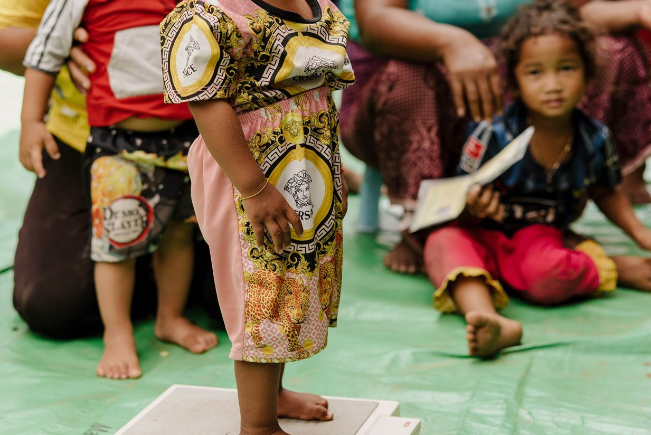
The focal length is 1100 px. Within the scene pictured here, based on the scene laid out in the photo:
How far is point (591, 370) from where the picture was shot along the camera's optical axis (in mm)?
2483

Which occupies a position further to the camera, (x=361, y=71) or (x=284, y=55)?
(x=361, y=71)

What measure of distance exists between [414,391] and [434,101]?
1.04 meters

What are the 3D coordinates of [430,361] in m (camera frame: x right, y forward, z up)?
(0.24, 2.52, -0.32)

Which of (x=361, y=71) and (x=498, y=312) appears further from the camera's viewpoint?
(x=361, y=71)

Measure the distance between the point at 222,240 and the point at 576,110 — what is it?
157 centimetres

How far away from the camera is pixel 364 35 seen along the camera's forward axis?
311 centimetres

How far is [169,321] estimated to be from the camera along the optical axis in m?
2.68

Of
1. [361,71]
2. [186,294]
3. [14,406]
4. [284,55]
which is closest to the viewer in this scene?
[284,55]

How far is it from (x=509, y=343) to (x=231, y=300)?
0.96m

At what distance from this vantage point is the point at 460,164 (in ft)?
10.1

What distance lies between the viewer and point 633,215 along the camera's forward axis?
3.11 m

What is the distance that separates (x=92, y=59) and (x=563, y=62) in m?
1.23

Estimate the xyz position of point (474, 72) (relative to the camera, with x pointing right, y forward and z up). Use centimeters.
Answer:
(37, 272, 36)

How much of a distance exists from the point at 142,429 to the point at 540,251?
131 cm

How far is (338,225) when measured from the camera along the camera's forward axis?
186 centimetres

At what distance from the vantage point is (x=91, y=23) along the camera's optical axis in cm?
253

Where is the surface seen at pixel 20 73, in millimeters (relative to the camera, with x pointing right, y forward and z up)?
(-785, 2771, 369)

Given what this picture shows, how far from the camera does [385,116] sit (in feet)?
10.4

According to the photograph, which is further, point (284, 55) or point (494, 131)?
point (494, 131)

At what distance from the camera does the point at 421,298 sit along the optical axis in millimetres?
2974

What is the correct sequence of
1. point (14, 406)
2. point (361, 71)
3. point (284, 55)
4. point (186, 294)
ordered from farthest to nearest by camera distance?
point (361, 71), point (186, 294), point (14, 406), point (284, 55)

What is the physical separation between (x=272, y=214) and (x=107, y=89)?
0.96 m
